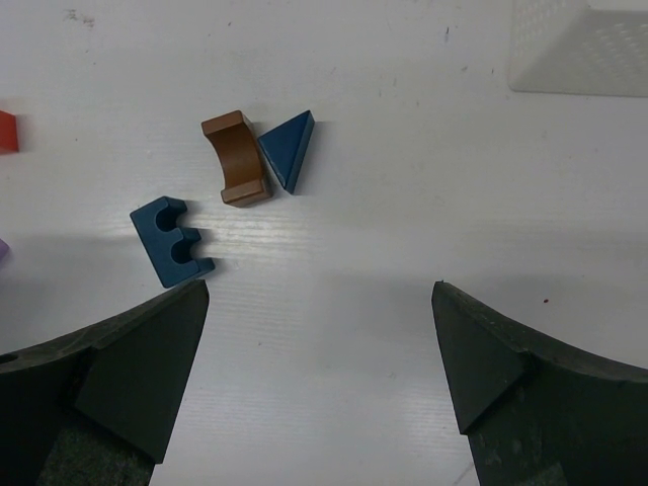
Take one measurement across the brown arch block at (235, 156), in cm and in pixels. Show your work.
Real size: about 6.3 cm
Opposite edges: (223, 114), (249, 204)
Size in pixels = sqrt((249 - 223)^2 + (204 - 114)^2) = 94 px
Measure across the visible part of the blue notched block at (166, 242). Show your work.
Real size: about 3.6 cm
Opposite edges: (147, 252), (195, 229)
Size in pixels = sqrt((195 - 147)^2 + (252 - 229)^2) = 53 px
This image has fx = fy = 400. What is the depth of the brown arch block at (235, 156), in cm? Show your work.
Depth = focal length * real size / size in pixels = 400 * 6.3 / 94 = 26.8 cm
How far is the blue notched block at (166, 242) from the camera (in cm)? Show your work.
Depth = focal length * real size / size in pixels = 400 * 3.6 / 53 = 27.2 cm
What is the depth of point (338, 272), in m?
0.293
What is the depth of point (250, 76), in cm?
29.8
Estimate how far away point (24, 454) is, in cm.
6.6
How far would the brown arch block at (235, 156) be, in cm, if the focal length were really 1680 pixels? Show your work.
Depth = focal length * real size / size in pixels = 1680 * 6.3 / 94 = 112.6 cm
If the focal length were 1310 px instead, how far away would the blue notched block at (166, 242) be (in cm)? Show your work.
Depth = focal length * real size / size in pixels = 1310 * 3.6 / 53 = 89.0 cm
